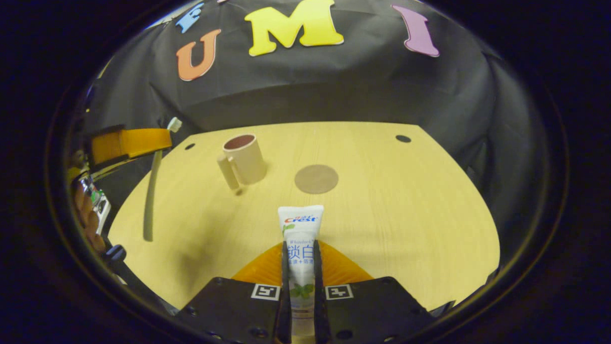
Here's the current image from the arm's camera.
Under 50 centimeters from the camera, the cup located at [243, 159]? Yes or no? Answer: yes
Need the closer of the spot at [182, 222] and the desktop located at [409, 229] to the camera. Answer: the desktop located at [409, 229]
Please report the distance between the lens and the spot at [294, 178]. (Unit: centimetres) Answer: 33.9 centimeters
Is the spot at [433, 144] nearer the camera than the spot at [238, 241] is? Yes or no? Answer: no
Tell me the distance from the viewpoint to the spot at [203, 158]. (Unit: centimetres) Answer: 45.1 centimeters
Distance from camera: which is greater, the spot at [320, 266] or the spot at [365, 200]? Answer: the spot at [365, 200]
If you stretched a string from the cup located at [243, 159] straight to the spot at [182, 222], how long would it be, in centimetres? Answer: 21.3 centimeters
